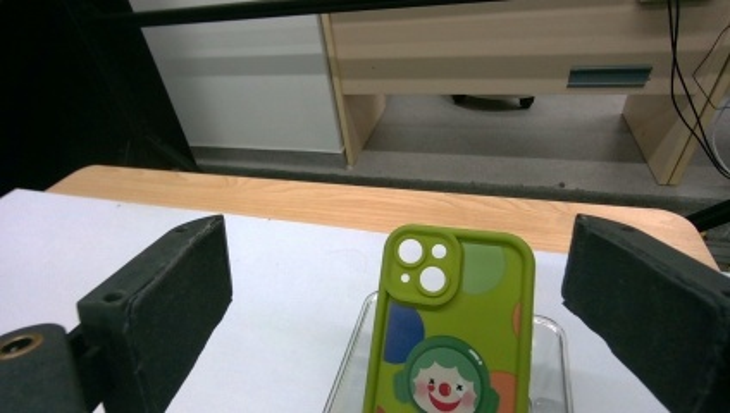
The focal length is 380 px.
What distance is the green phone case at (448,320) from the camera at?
18 cm

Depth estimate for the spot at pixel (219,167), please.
174 cm

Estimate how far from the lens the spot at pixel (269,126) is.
162 cm

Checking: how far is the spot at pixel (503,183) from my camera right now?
142 cm

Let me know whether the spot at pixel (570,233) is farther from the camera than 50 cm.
No

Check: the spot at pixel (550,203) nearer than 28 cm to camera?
No

